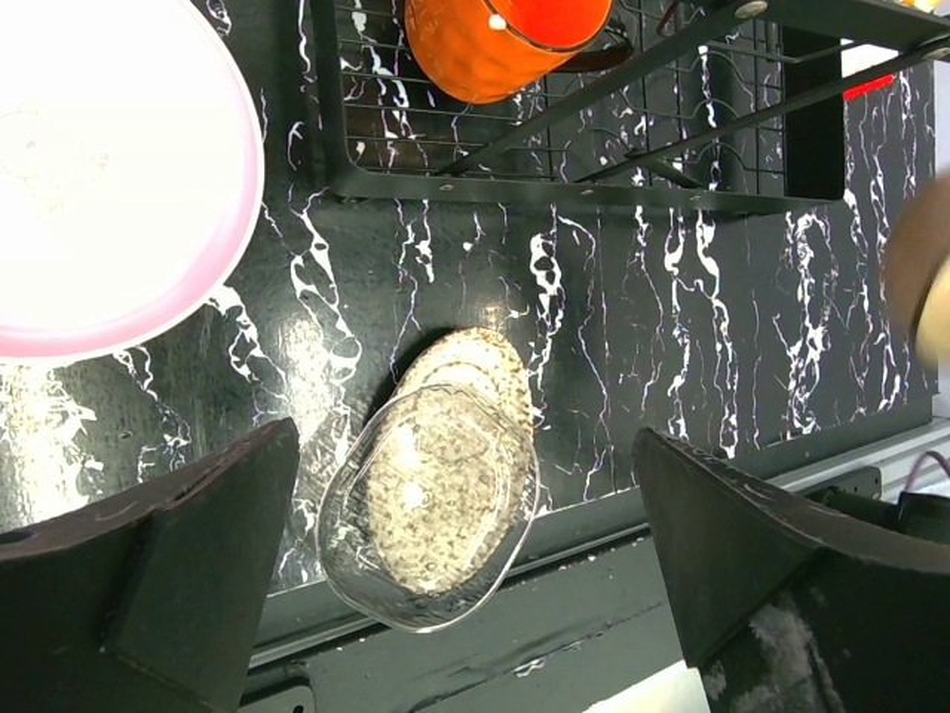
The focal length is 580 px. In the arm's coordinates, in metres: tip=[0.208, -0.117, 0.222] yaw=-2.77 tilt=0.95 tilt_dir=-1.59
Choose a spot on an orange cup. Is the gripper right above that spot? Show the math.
Orange cup: pixel (480, 48)
Going straight down, the gripper lands at: (297, 388)
Error right in the picture ≈ 0.068 m
Error up in the picture ≈ 0.174 m
Picture right, in the arm's axes = (cos(yaw), sin(yaw)) = (cos(-2.77), sin(-2.77)) = (-0.932, -0.363)
Picture up, in the arm's axes = (-sin(yaw), cos(yaw)) = (0.363, -0.932)
Move = error right × picture right + error up × picture up = 0.068 × (-0.932, -0.363) + 0.174 × (0.363, -0.932) = (0.000, -0.187) m
Goal = tip + move = (0.208, -0.117) + (0.000, -0.187) = (0.208, -0.304) m
Length of the move = √(0.000² + (-0.187)²) = 0.187 m
Lined up (within 0.02 m)? 0.187 ≥ 0.02, so no
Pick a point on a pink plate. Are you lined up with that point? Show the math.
Pink plate: pixel (134, 152)
Going straight down, the gripper lands at: (297, 388)
Error right in the picture ≈ -0.084 m
Error up in the picture ≈ 0.121 m
Picture right, in the arm's axes = (cos(yaw), sin(yaw)) = (cos(-2.77), sin(-2.77)) = (-0.932, -0.363)
Picture up, in the arm's axes = (-sin(yaw), cos(yaw)) = (0.363, -0.932)
Move = error right × picture right + error up × picture up = -0.084 × (-0.932, -0.363) + 0.121 × (0.363, -0.932) = (0.122, -0.082) m
Goal = tip + move = (0.208, -0.117) + (0.122, -0.082) = (0.330, -0.199) m
Length of the move = √(0.122² + (-0.082)²) = 0.147 m
Lined up (within 0.02 m)? 0.147 ≥ 0.02, so no
